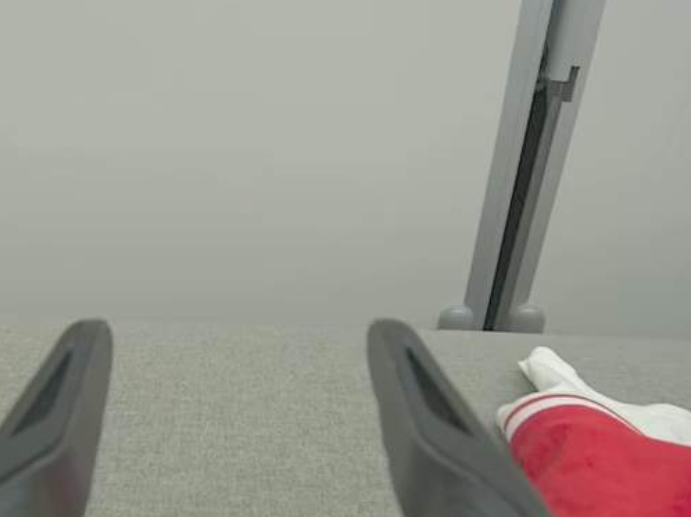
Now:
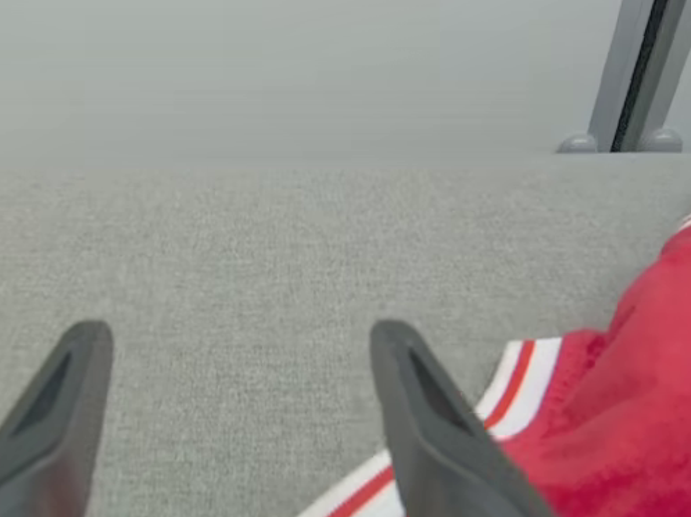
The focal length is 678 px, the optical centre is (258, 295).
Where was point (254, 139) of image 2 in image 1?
[175, 294]
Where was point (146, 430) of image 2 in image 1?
out of view
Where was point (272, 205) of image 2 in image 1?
[163, 364]
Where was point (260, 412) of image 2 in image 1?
out of view
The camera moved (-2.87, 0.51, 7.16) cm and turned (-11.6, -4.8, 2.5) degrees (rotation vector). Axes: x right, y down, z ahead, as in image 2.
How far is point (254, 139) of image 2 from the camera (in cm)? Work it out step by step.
In image 1: (175, 294)
Lens distortion: small
Without the rotation = (175, 294) rotated by (11.6, 4.8, -2.5) degrees = (228, 158)
Parallax in x = 228 - 254 = -26 px
Pixels from centre = 228 - 258 = -30 px
Depth = (focal length · move right - pixels from centre · move ahead) / parallax = (678 · (-2.87) - (-30) · 7.16) / (-26) = (-1945.86 - (-214.8)) / (-26) = -1731.06 / (-26) = 66.6 cm
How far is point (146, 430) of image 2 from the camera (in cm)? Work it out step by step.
In image 1: out of view, so can't triangulate
Depth ≈ 21.2 cm
